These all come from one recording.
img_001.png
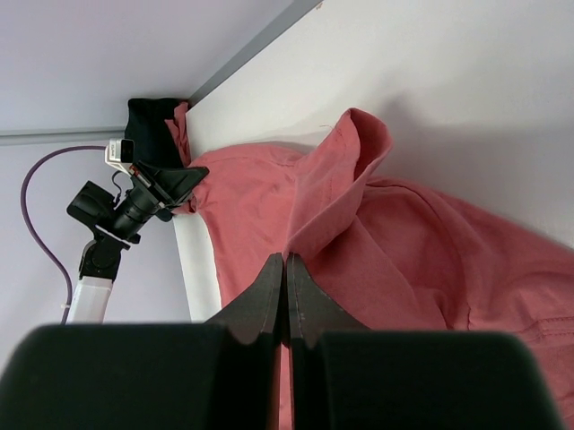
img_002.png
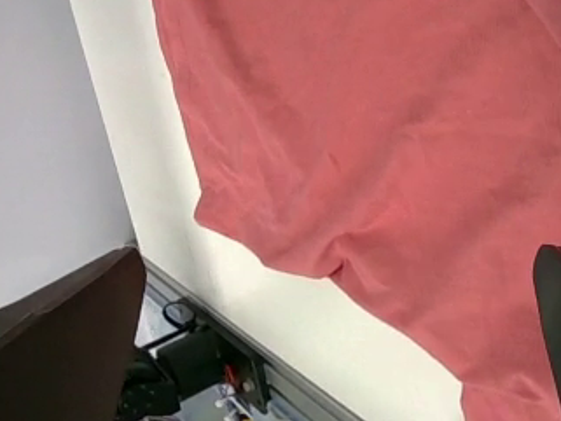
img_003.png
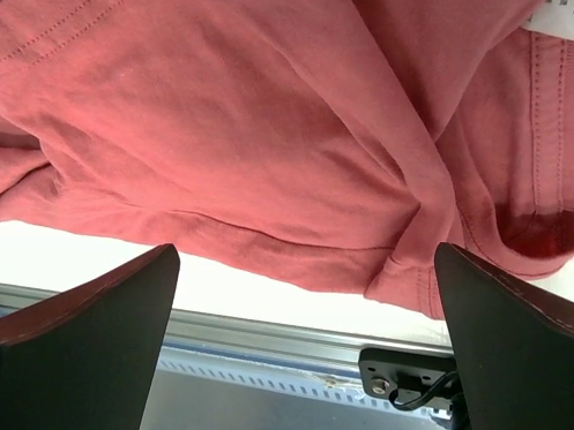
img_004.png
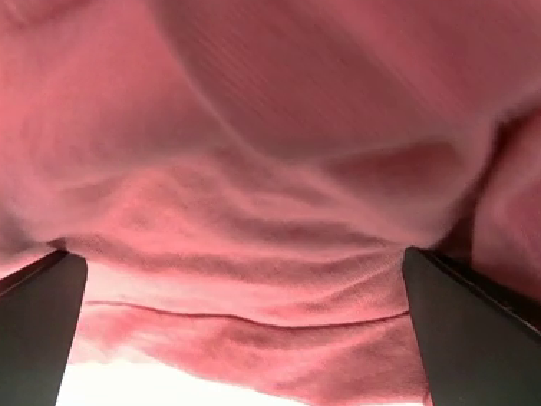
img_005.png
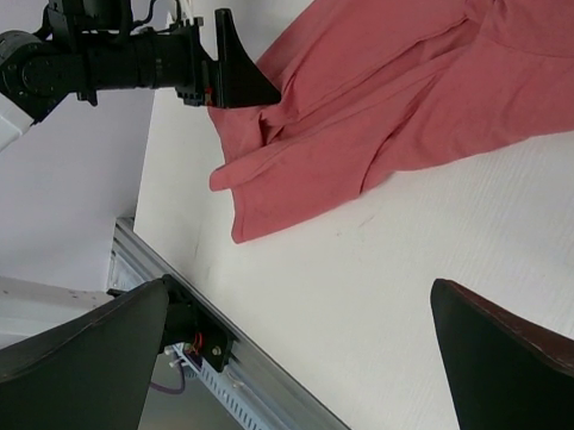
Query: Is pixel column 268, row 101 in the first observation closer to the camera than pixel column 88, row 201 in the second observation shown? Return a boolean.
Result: true
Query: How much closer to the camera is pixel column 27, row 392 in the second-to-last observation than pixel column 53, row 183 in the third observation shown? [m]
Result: 0.147 m
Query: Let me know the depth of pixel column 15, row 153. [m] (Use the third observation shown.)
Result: 0.258 m
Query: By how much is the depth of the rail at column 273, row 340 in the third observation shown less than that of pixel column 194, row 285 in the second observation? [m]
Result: 0.433 m
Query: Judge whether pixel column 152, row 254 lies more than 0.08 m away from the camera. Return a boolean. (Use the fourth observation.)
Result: true
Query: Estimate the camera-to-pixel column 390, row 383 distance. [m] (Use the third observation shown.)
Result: 0.360 m
